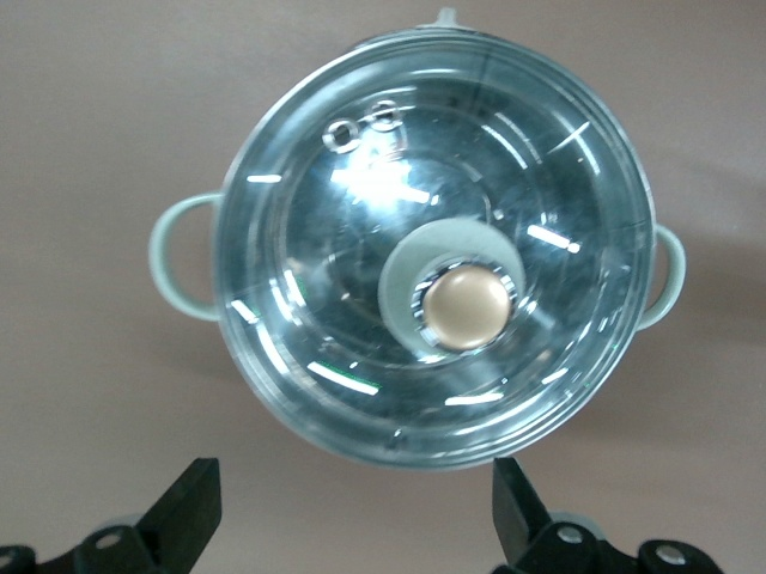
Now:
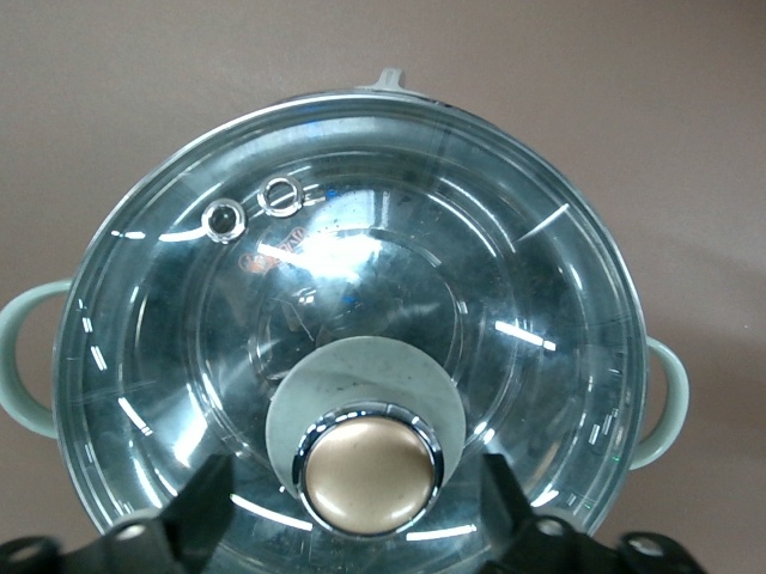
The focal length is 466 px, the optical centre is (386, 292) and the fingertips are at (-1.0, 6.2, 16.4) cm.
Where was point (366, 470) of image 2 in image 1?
[467, 301]
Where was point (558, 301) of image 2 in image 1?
[582, 208]
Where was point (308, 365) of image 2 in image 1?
[411, 241]
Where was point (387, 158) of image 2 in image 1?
[439, 87]
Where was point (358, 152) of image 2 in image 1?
[421, 82]
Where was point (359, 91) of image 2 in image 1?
[424, 29]
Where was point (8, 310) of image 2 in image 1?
[164, 220]
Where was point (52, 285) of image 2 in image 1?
[196, 197]
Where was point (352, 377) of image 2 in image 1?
[443, 247]
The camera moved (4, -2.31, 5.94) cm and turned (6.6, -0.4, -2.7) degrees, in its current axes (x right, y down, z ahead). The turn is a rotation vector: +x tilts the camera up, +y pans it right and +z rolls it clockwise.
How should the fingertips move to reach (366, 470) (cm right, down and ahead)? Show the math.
Same point in image 1: (467, 301)
Lens distortion: small
Without the rotation = (467, 301) rotated by (-6.6, 0.4, 2.7) degrees = (469, 359)
Parallax in y = 359 − 470 = -111 px
Pixels from centre = 359 − 292 = 67 px
Depth = (focal length × move down − pixels from centre × move ahead) / parallax = (466 × (-2.31) − 67 × 5.94) / (-111) = (-1076.46 − 397.98) / (-111) = -1474.44 / (-111) = 13.3 cm
Right of the camera = (x − centre x) × depth / focal length = (366 − 386) × 13.3 / 466 = -0.6 cm
Down from the camera = (y − centre y) × depth / focal length = (470 − 292) × 13.3 / 466 = 5.1 cm
Offset = (right, down, depth) − fingertips = (-0.6, 5.1, 13.3) − (-1.0, 6.2, 16.4) = (0.4, -1.1, -3.1) cm
Is that point where the fingertips would close? maybe
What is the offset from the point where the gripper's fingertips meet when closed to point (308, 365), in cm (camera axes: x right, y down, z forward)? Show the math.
Same point in image 1: (411, 241)
Lens distortion: small
Without the rotation = (411, 241) rotated by (-6.6, 0.4, 2.7) degrees = (415, 296)
Parallax in x = 415 − 308 = 107 px
Pixels from centre = 415 − 386 = 29 px
Depth = (focal length × move right − pixels from centre × move ahead) / parallax = (466 × 4 − 29 × 5.94) / 107 = (1864 − 172.26) / 107 = 1691.74 / 107 = 15.8 cm
Right of the camera = (x − centre x) × depth / focal length = (308 − 386) × 15.8 / 466 = -2.6 cm
Down from the camera = (y − centre y) × depth / focal length = (365 − 292) × 15.8 / 466 = 2.5 cm
Offset = (right, down, depth) − fingertips = (-2.6, 2.5, 15.8) − (-1.0, 6.2, 16.4) = (-1.6, -3.7, -0.6) cm
Is that point where the fingertips would close? no
